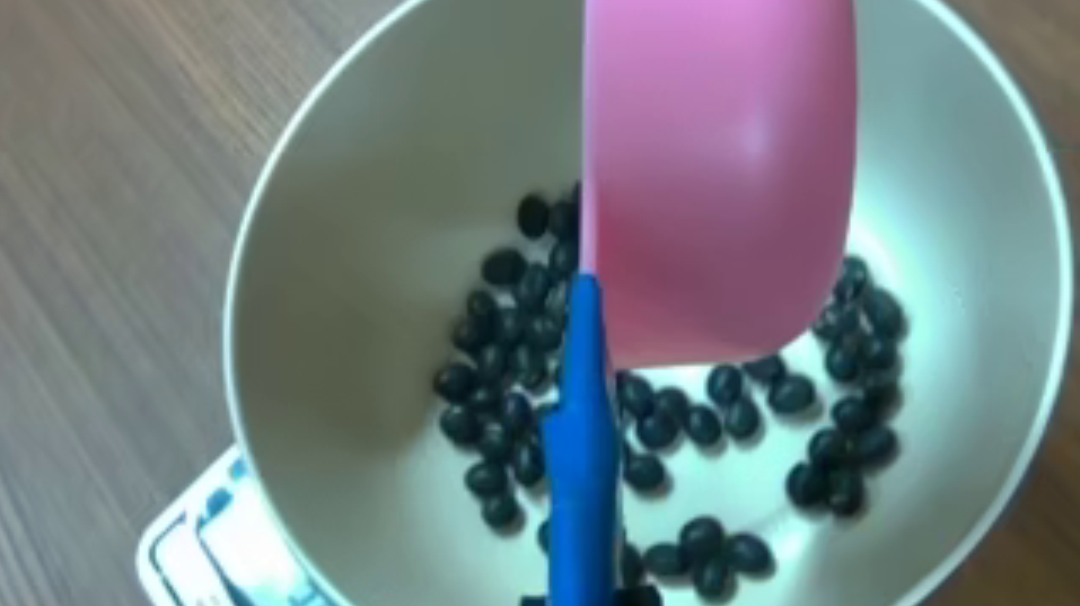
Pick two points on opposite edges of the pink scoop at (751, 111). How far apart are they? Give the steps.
Actual size ≈ 3.4 cm
Opposite edges: (584, 111), (854, 111)
Size in pixels = 854 - 584 = 270 px
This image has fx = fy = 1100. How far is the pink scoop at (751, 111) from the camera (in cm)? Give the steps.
Depth = focal length * actual size / size in pixels = 1100 * 3.4 / 270 = 13.9 cm
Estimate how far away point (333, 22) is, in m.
0.388
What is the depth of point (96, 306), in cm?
36.6
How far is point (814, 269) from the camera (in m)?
0.142
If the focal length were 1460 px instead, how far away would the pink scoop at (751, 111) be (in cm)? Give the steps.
Depth = focal length * actual size / size in pixels = 1460 * 3.4 / 270 = 18.4 cm
